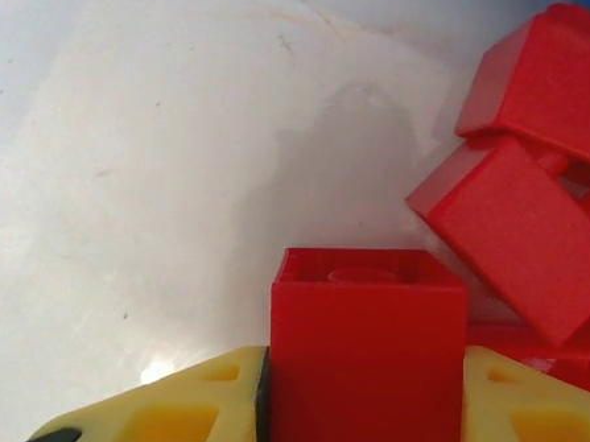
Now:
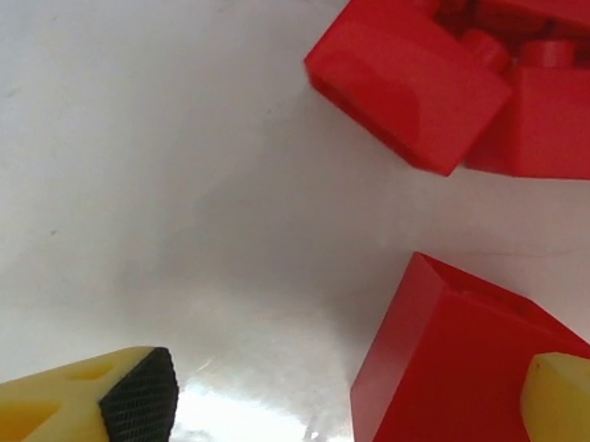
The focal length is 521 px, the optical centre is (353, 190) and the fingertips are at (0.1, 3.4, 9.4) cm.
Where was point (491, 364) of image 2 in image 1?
out of view
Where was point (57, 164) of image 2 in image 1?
[143, 245]
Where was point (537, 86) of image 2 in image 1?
out of view
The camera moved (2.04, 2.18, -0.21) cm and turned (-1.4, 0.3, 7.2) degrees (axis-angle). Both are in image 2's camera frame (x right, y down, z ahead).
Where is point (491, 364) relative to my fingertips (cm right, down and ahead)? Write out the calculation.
Same point in image 1: out of view, so can't triangulate
Depth by eye ≈ 8.9 cm
Right of the camera = (x - centre x) · depth / focal length = (491 - 353) · 8.9 / 521 = 2.4 cm
Down from the camera = (y - centre y) · depth / focal length = (364 - 190) · 8.9 / 521 = 3.0 cm
Offset = (right, down, depth) - fingertips = (2.4, 3.0, 8.9) - (0.1, 3.4, 9.4) = (2.3, -0.4, -0.5) cm
Between the fingers? maybe
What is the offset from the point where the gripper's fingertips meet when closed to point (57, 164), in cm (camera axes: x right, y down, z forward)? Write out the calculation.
Same point in image 1: (143, 245)
Lens distortion: small
With the camera's turn undone = (143, 245) rotated by (1.4, -0.3, -7.2) degrees = (148, 258)
Parallax in y = 258 - 164 = 94 px
Pixels from centre = 258 - 190 = 68 px
Depth = (focal length · move down - pixels from centre · move ahead) / parallax = (521 · 2.18 - 68 · (-0.21)) / 94 = (1135.78 - (-14.28)) / 94 = 1150.06 / 94 = 12.2 cm
Right of the camera = (x - centre x) · depth / focal length = (57 - 353) · 12.2 / 521 = -6.9 cm
Down from the camera = (y - centre y) · depth / focal length = (164 - 190) · 12.2 / 521 = -0.6 cm
Offset = (right, down, depth) - fingertips = (-6.9, -0.6, 12.2) - (0.1, 3.4, 9.4) = (-7.0, -4.0, 2.8) cm
Between the fingers? no
